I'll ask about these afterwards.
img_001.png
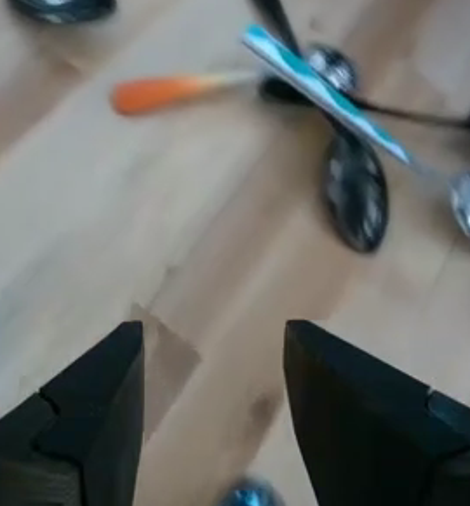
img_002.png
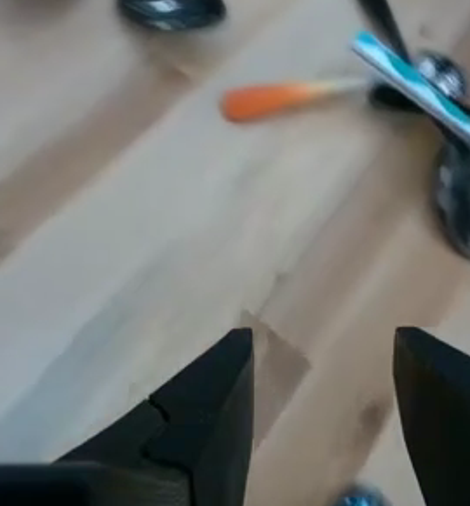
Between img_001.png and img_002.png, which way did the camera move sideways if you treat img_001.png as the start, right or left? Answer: Left.
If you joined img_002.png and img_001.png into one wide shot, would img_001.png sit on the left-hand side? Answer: No.
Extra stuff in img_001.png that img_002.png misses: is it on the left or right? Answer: Right.
